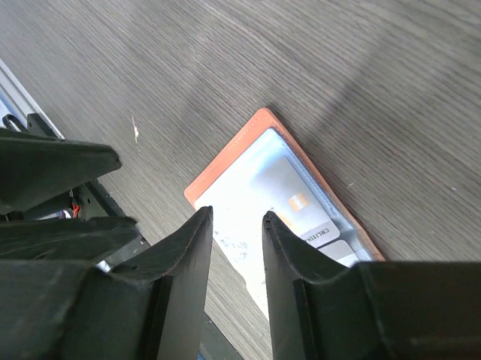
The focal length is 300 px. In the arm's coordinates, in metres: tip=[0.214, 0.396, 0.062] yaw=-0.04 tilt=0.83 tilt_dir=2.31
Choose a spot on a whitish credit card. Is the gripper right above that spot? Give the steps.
Whitish credit card: pixel (279, 190)
Going straight down, the gripper lands at: (272, 195)
Error right in the picture ≈ 0.005 m
Error up in the picture ≈ 0.004 m
Picture right, in the arm's axes = (cos(yaw), sin(yaw)) = (cos(-0.04), sin(-0.04)) = (0.999, -0.040)
Picture up, in the arm's axes = (-sin(yaw), cos(yaw)) = (0.040, 0.999)
Move = error right × picture right + error up × picture up = 0.005 × (0.999, -0.040) + 0.004 × (0.040, 0.999) = (0.005, 0.004) m
New position = tip + move = (0.214, 0.396) + (0.005, 0.004) = (0.219, 0.400) m
Distance to move = √(0.005² + 0.004²) = 0.006 m
Lined up (within 0.02 m)? 0.006 < 0.02, so yes
